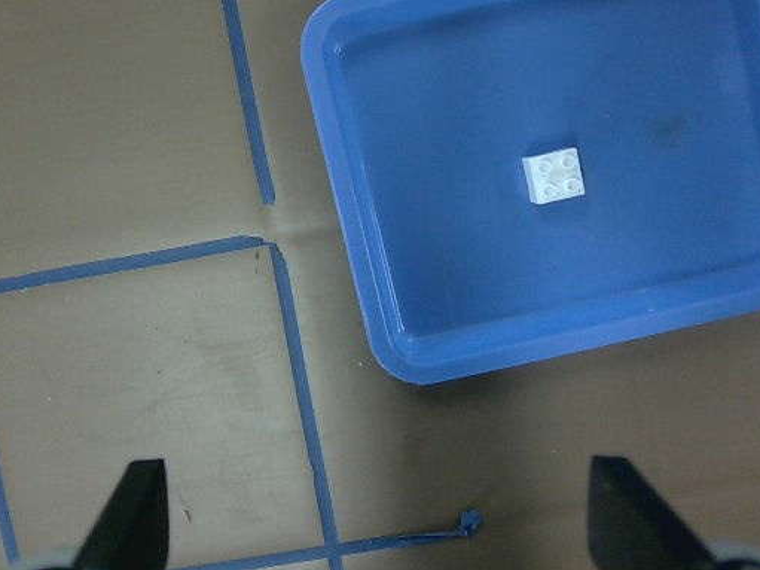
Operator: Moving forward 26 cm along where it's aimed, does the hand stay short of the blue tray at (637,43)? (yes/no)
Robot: yes
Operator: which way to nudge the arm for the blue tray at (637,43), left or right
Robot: right
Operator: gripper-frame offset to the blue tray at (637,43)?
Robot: right: 19.6 cm / up: 14.0 cm / forward: 33.1 cm
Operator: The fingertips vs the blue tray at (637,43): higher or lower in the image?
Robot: lower
